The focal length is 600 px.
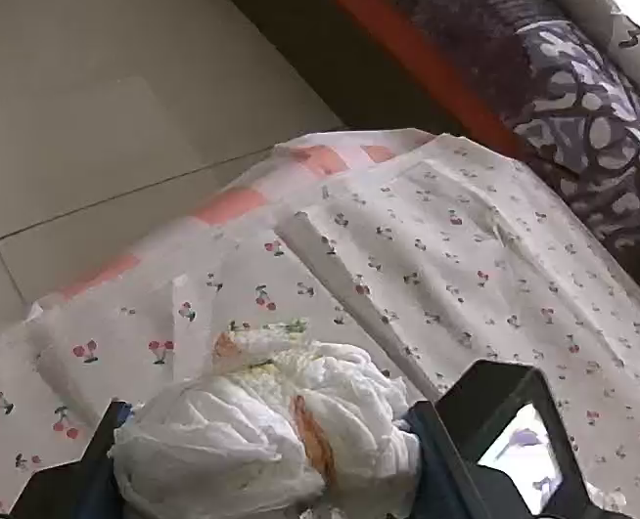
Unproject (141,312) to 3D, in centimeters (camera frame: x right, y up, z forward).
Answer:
(-10.2, -3.0, 33.5)

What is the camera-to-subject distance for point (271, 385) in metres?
0.112

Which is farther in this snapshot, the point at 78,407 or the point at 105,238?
the point at 105,238

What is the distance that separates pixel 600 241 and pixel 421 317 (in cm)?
37.4

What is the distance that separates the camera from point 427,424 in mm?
110

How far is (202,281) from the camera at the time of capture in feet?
1.206

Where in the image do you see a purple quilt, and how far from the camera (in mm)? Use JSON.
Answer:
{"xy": [520, 21], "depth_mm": 702}

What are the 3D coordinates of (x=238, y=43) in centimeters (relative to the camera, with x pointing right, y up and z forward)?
(-13.6, 37.3, 99.0)

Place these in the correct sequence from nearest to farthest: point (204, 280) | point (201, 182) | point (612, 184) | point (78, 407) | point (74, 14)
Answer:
point (78, 407) < point (204, 280) < point (612, 184) < point (201, 182) < point (74, 14)

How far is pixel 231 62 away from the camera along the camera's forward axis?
0.954m

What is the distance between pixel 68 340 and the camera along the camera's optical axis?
0.999ft

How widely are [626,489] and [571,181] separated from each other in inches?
15.17

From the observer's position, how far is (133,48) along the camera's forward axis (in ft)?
2.861

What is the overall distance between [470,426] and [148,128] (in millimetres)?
701

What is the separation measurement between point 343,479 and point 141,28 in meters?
0.955

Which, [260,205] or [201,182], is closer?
[260,205]

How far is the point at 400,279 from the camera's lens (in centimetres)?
44.4

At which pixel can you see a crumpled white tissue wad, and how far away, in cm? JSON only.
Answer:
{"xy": [263, 451], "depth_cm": 9.3}

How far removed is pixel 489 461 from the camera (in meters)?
0.193
